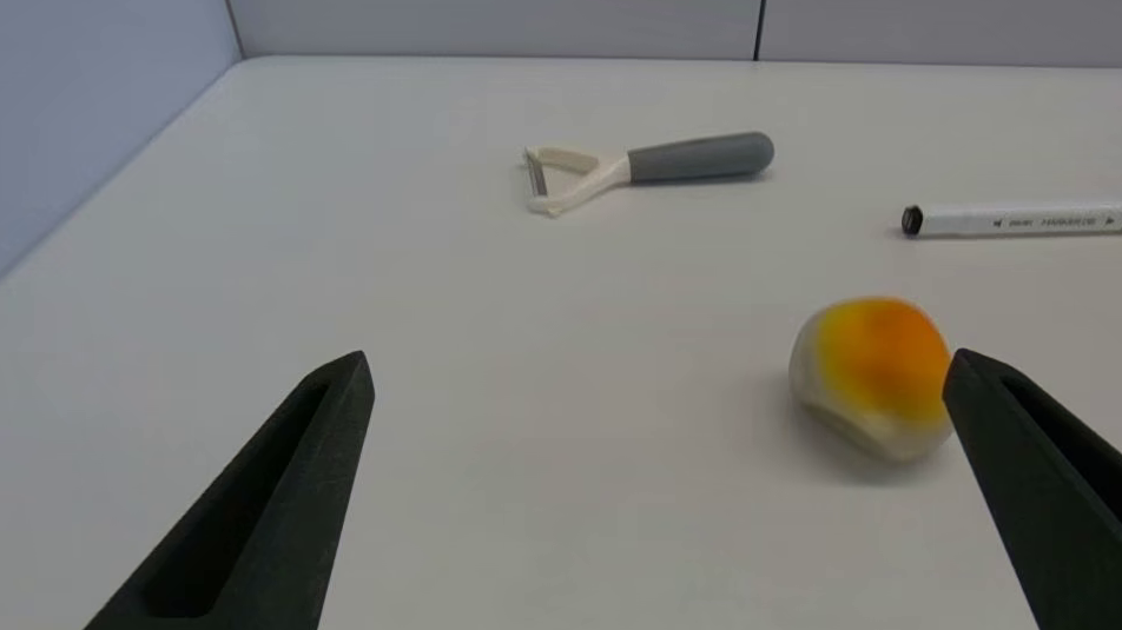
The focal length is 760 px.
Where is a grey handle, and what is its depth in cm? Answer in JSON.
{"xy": [733, 153], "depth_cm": 42.6}
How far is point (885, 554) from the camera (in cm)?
24.9
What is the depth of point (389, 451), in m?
0.281
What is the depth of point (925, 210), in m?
0.385
